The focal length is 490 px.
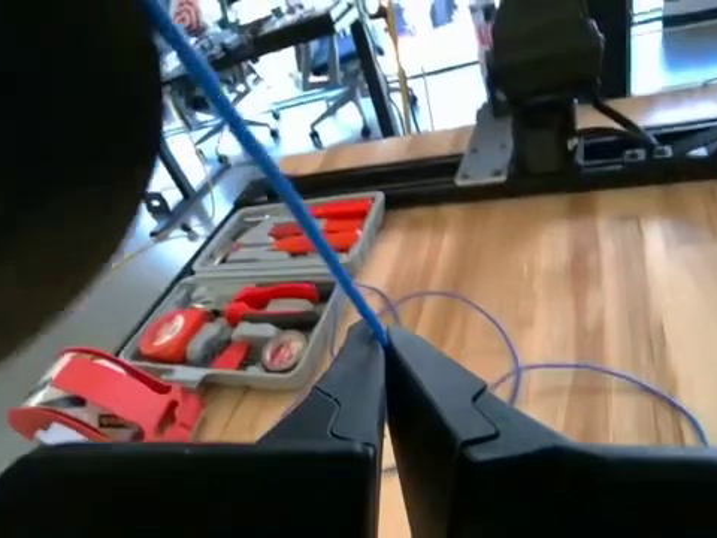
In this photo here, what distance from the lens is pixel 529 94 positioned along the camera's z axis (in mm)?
417

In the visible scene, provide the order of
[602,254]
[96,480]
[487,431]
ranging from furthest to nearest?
[602,254] → [487,431] → [96,480]

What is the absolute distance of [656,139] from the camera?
1.350 feet

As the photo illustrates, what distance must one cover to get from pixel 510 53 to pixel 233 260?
302 millimetres

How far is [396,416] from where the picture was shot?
0.090 metres

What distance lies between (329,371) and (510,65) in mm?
389

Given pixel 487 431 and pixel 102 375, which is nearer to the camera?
pixel 487 431

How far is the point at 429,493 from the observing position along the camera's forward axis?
0.235ft

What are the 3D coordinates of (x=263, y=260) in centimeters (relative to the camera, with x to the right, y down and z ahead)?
(-8.9, -0.8, 44.7)

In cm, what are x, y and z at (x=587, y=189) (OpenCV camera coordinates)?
(18.5, -6.5, 40.1)

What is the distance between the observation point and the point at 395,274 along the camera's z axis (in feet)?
1.304

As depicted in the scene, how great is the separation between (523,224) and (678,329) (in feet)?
0.453

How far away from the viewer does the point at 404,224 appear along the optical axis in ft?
1.454

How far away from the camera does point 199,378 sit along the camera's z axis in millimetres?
363

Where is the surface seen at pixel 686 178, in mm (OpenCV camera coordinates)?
(243, -67, 371)

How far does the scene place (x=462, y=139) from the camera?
1.744ft

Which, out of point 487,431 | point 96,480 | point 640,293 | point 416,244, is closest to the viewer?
point 96,480

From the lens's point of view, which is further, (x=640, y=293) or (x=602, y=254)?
(x=602, y=254)

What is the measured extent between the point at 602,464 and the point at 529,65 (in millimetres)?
421

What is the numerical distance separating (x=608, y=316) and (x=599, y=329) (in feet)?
0.039

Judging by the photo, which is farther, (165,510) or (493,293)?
(493,293)

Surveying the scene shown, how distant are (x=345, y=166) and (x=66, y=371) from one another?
1.174ft

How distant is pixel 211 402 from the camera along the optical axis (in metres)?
0.357
